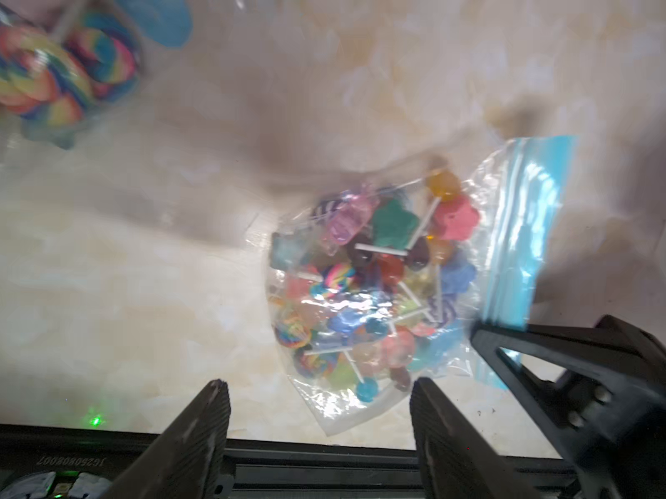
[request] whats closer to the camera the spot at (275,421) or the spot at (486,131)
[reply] the spot at (486,131)
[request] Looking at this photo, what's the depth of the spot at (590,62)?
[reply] ~13.4 cm
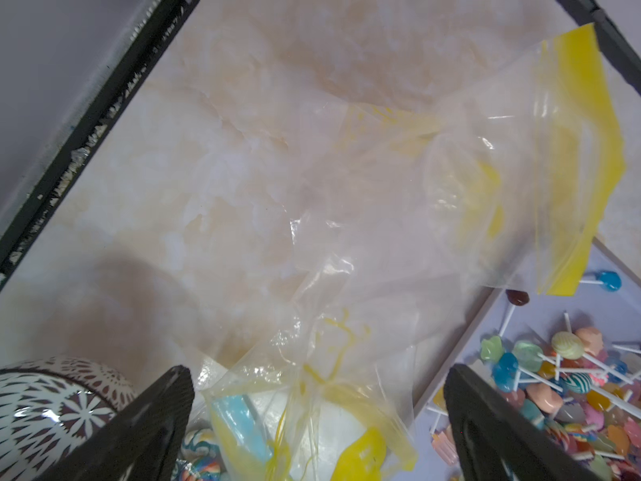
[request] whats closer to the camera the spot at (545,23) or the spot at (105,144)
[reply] the spot at (105,144)
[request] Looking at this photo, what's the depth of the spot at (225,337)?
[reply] ~20.2 cm
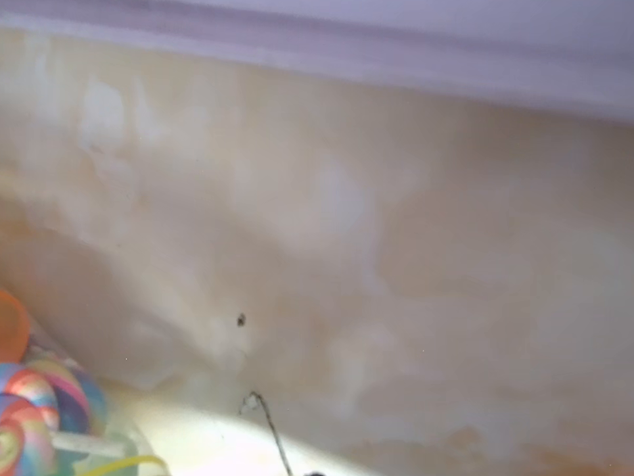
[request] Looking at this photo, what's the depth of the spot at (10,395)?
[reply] ~9.5 cm
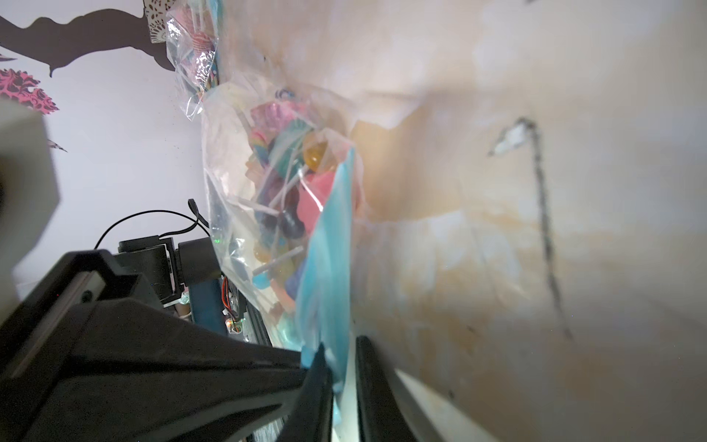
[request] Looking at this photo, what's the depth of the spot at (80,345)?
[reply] ~7.7 cm
